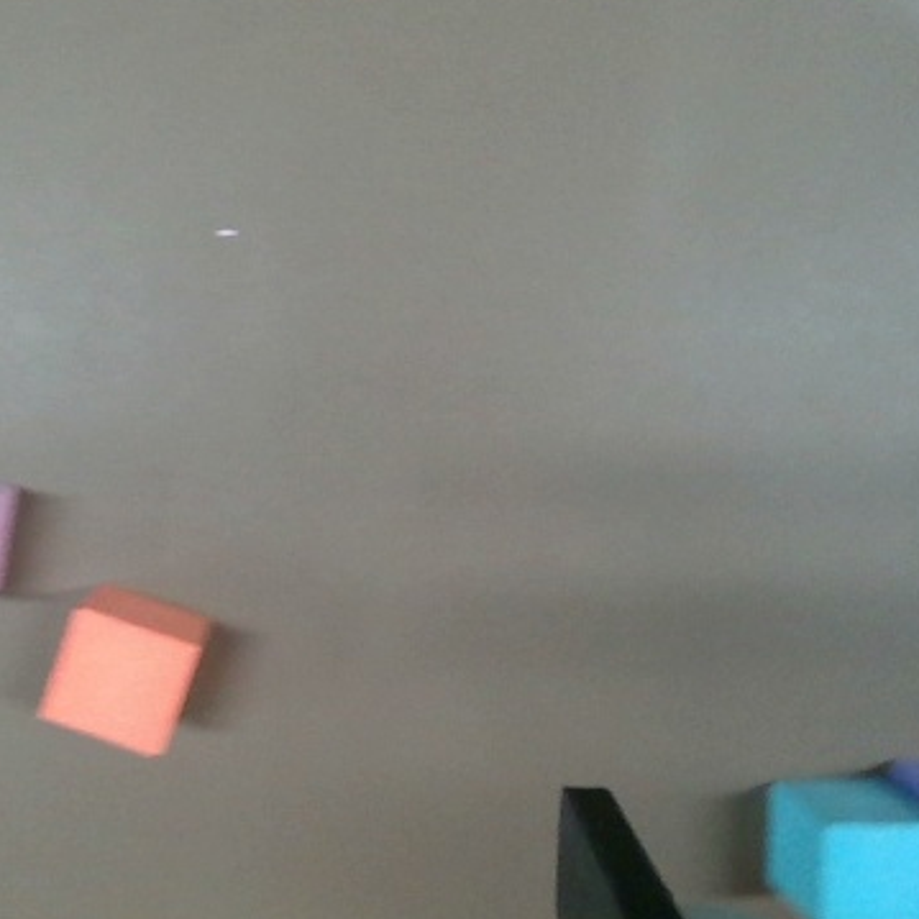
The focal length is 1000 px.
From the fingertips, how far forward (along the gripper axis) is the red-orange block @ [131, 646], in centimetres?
32.3 cm
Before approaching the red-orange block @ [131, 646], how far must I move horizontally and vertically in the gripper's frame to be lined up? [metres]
Left by 0.089 m and down by 0.056 m
